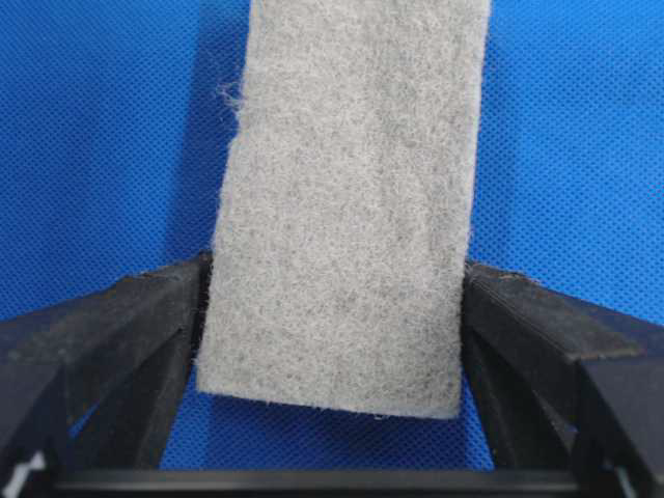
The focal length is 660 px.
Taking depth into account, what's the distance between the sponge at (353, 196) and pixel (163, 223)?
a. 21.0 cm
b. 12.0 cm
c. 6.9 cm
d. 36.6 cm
c. 6.9 cm
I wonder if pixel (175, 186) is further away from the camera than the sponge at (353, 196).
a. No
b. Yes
b. Yes
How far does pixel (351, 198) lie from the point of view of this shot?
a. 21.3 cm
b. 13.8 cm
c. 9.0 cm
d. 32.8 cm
b. 13.8 cm
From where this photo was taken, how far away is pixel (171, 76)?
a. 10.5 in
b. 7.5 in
b. 7.5 in
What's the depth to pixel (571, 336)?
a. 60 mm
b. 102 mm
b. 102 mm
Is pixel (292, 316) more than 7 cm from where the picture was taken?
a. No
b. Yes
b. Yes
